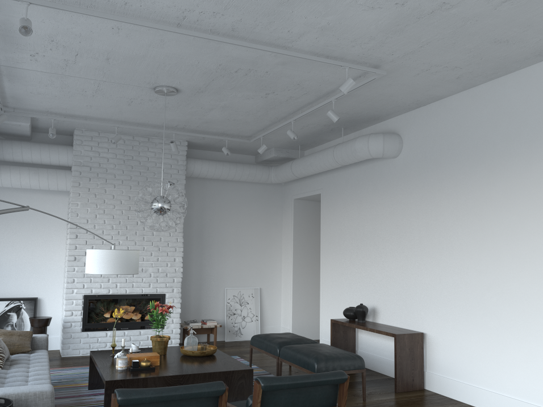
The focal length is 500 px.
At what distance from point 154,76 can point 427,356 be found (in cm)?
421

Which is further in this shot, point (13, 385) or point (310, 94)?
point (310, 94)

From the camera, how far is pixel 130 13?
376 centimetres

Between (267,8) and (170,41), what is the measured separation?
1.02 metres

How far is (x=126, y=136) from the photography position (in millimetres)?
7530

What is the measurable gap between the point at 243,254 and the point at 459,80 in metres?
4.91

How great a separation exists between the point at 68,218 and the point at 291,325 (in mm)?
4015

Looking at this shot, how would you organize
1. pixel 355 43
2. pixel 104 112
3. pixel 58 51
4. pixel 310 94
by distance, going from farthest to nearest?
pixel 104 112, pixel 310 94, pixel 58 51, pixel 355 43

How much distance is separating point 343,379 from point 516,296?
227 centimetres

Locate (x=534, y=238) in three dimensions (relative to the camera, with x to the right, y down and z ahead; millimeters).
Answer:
(2342, 314, 4504)

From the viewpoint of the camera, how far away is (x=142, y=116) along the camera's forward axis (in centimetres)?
659

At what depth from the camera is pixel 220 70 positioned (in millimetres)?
4881

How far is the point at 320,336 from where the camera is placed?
7737 mm

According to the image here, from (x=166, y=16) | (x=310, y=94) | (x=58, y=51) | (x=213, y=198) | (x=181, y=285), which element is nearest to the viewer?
(x=166, y=16)

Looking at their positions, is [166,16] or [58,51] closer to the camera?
[166,16]

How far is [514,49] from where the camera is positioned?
4.28 metres

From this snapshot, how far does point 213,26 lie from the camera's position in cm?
396

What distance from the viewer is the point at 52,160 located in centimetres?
722

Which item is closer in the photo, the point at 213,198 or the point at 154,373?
the point at 154,373

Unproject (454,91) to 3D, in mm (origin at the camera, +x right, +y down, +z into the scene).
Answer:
(1946, -1199, 5378)

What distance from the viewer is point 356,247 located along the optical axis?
6.99 meters

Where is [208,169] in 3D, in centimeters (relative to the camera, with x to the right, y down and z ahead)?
(-102, -55, 815)

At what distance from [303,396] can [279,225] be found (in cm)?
596
